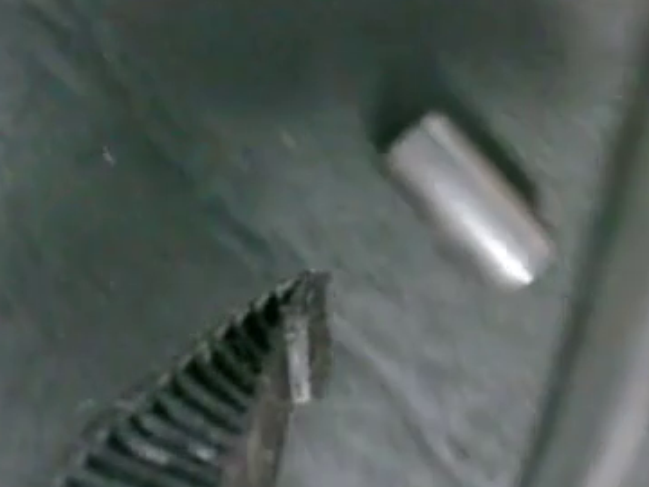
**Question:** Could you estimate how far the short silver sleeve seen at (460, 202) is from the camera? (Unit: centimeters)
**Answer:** Approximately 17.2 centimeters.

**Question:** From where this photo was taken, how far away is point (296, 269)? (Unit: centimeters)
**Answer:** Depth: 17.4 centimeters.

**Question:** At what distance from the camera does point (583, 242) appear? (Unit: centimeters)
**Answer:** 17.4 centimeters.

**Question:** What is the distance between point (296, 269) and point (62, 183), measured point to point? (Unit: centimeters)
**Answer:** Estimated: 5.2 centimeters.

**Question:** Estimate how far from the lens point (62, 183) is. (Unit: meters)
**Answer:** It's roughly 0.173 meters from the lens.

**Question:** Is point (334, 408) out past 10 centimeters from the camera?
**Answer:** Yes.

